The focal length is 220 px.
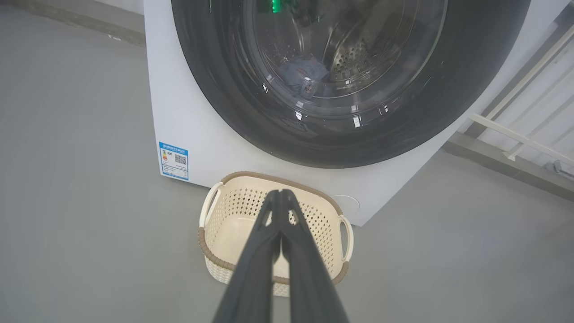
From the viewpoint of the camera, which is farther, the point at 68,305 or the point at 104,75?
the point at 104,75

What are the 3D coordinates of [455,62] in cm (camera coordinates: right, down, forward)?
(24.0, -13.6, 30.2)

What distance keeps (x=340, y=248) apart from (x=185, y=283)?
0.300m

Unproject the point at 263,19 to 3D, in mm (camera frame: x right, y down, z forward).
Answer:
(-36, -215, 335)

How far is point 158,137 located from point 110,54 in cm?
63.6

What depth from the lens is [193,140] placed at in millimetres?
459

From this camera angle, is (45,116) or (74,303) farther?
(45,116)

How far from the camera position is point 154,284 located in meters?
0.383

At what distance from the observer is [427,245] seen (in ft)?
2.135

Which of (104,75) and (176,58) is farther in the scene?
(104,75)

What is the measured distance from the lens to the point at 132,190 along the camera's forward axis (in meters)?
0.503

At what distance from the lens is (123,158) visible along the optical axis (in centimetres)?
56.0

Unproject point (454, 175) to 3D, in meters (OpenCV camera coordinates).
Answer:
(0.829, 0.088, 1.064)

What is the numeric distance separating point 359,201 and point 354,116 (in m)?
0.248

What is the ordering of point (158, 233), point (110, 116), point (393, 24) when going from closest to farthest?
1. point (393, 24)
2. point (158, 233)
3. point (110, 116)

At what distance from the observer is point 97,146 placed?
559mm

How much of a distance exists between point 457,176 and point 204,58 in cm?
124.1

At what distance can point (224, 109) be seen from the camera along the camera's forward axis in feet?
1.226

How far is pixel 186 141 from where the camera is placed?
18.20 inches

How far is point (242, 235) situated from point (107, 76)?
728mm

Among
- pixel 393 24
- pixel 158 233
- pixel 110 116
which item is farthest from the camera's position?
pixel 110 116

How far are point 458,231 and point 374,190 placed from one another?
18.90 inches

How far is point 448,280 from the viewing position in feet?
1.882
